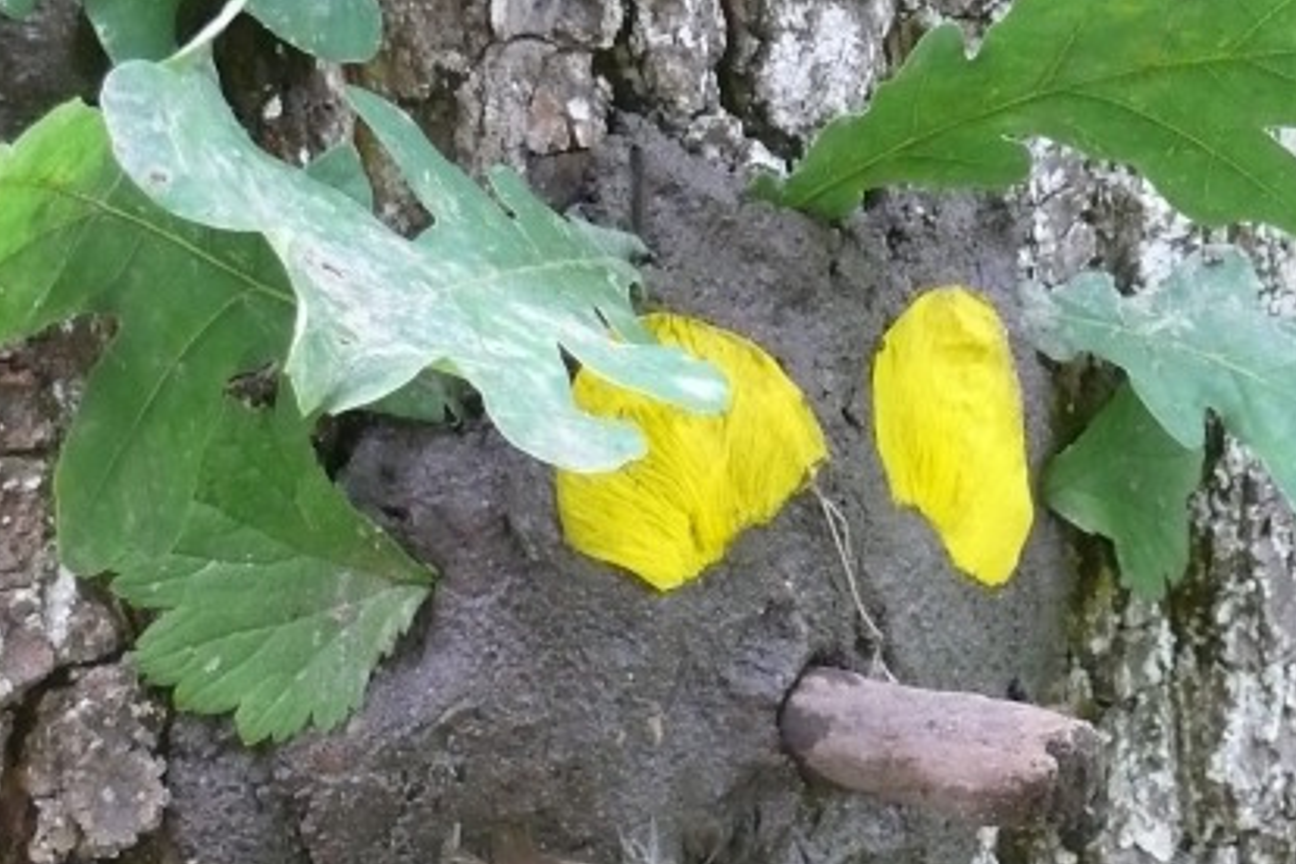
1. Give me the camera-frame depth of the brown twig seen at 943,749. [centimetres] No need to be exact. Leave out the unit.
40
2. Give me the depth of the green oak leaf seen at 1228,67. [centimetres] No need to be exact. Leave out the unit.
43
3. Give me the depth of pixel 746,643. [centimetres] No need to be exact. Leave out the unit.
44
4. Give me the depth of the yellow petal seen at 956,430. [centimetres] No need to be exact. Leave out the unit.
46
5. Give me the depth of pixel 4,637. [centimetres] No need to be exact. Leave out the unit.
43
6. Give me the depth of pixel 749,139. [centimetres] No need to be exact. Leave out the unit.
46
